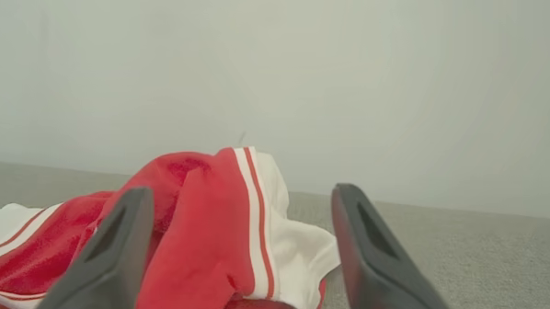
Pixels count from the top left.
Estimate how far from the lens the spot at (127, 16) is. 22.8 in.
What's the camera's distance to the spot at (197, 199)? 8.6 in.
Of the spot at (76, 116) and the spot at (499, 85), which is a longer way from the camera? The spot at (76, 116).
Now find how far the spot at (542, 108) is from the spot at (460, 110). 3.7 in.
If you measured straight from the spot at (433, 52) to the spot at (76, 116) with a ruler, what would you get? 19.0 in.
From this vantage point, how far off is the spot at (542, 108)? 21.7 in.
How far apart are the spot at (499, 85) and the spot at (197, 199) in real space, point to point? 18.2 in.
